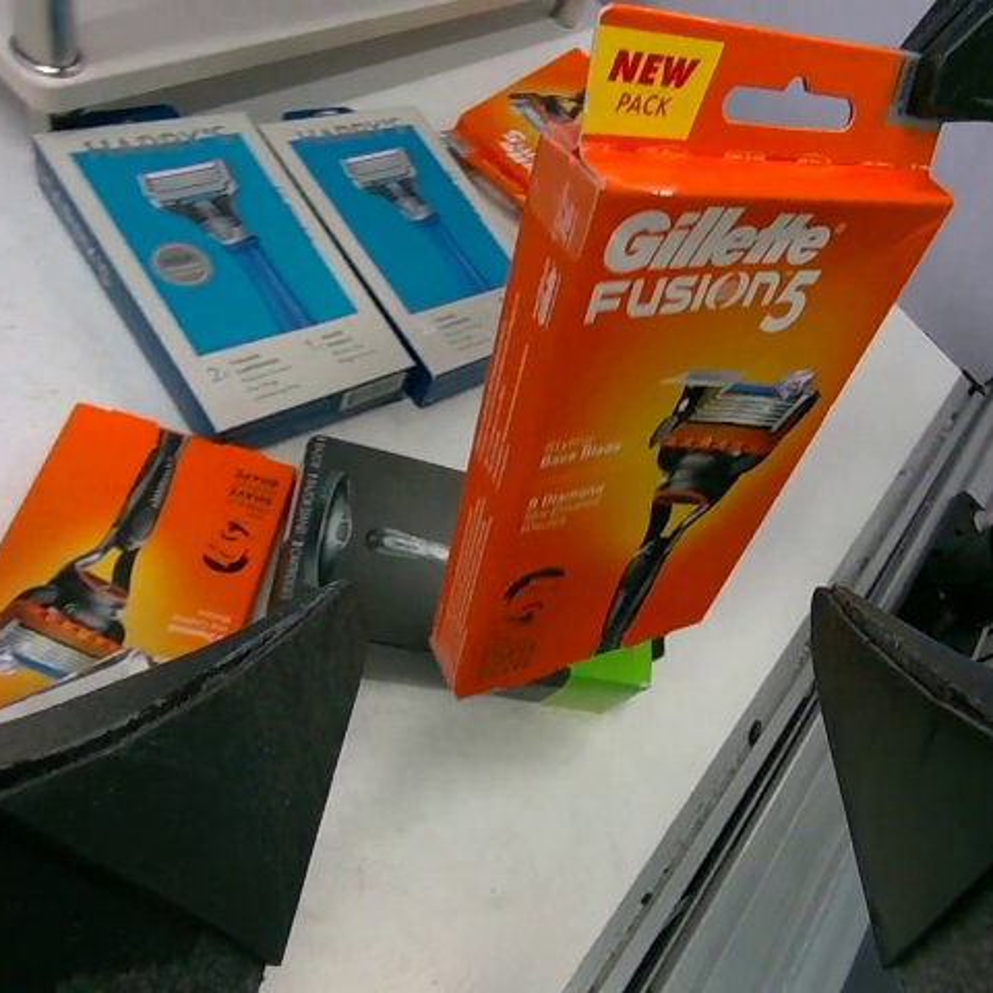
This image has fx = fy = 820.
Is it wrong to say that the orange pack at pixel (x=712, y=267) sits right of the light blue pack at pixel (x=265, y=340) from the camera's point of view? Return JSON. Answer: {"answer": "no"}
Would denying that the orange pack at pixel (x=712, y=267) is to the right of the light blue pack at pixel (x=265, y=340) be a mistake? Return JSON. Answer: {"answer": "yes"}
